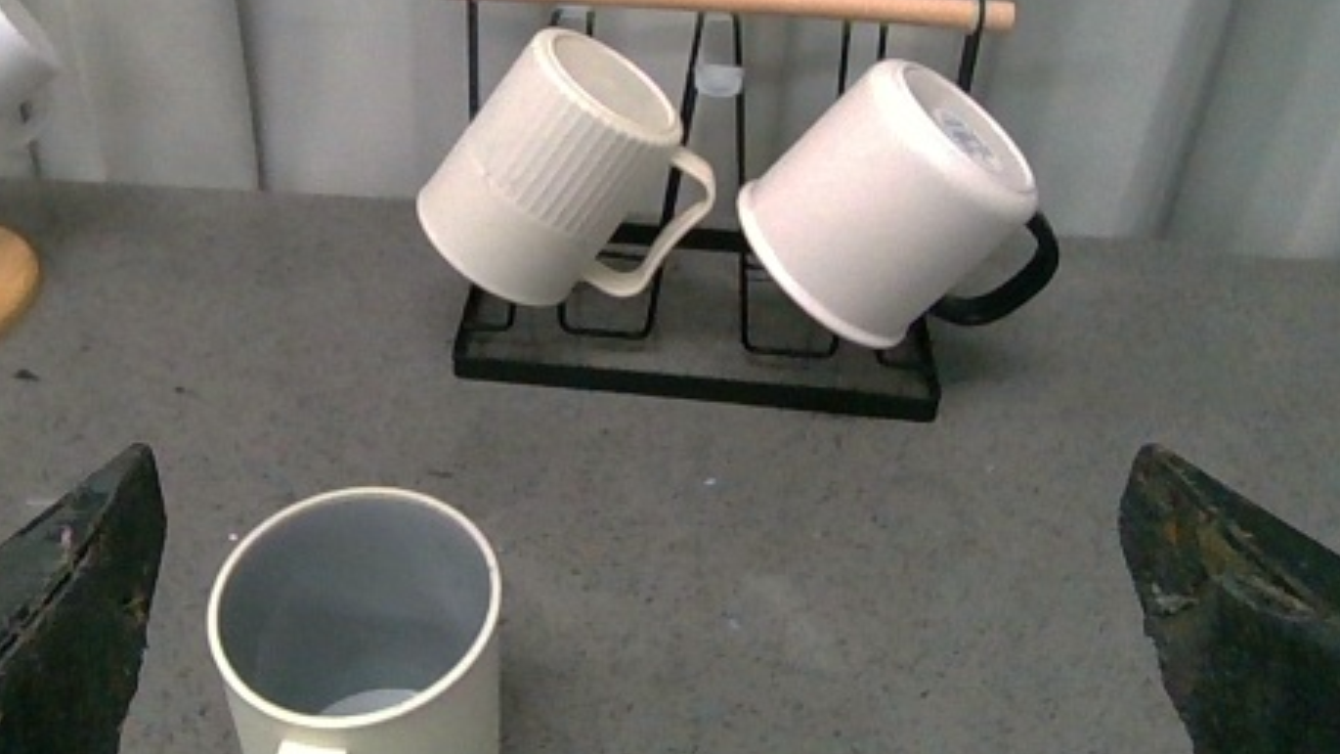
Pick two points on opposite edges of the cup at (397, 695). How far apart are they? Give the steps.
True size ≈ 7.5 cm
Opposite edges: (227, 695), (497, 695)
Size in pixels = 497 - 227 = 270 px
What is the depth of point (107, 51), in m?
0.657
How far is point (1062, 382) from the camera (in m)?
0.551
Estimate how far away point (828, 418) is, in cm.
52.9
